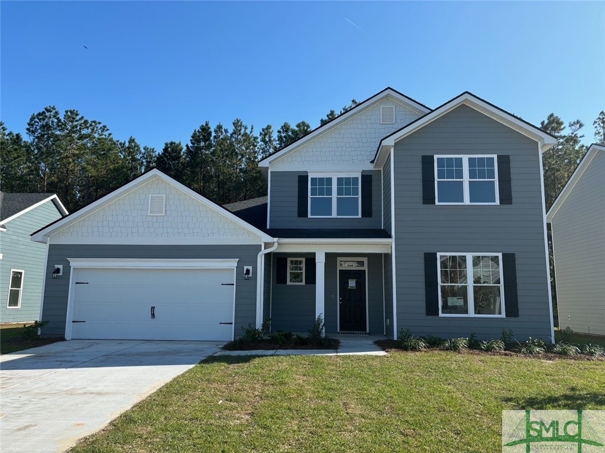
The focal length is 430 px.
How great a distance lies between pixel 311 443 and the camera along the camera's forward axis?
4340mm

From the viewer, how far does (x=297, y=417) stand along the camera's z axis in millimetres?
5074

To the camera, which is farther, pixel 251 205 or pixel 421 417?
pixel 251 205

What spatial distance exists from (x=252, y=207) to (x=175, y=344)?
21.3ft

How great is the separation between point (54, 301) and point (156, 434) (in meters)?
9.09

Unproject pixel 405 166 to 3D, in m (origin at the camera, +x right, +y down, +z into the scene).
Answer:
(2.88, -1.69, 11.92)

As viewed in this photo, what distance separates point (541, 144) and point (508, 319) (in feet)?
16.3

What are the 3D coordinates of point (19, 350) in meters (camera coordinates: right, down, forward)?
(-6.67, 2.92, 10.03)

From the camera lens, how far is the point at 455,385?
21.5 feet

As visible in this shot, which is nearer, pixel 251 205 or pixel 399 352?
pixel 399 352

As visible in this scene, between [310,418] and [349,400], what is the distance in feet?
2.86

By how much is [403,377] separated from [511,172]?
7.39 m

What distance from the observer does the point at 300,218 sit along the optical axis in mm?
13734

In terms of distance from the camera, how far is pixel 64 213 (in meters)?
21.3

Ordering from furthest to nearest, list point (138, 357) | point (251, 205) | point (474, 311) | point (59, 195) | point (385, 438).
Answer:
point (59, 195)
point (251, 205)
point (474, 311)
point (138, 357)
point (385, 438)

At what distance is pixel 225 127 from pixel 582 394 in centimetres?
2979

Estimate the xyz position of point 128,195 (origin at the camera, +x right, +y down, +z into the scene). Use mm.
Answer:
(-4975, -894, 12148)

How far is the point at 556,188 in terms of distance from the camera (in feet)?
93.8

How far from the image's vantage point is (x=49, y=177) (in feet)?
105

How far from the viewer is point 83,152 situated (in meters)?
32.2

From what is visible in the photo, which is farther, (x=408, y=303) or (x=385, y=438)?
(x=408, y=303)

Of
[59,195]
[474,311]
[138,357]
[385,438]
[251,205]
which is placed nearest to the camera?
[385,438]

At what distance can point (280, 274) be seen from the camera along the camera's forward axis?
13.8 meters
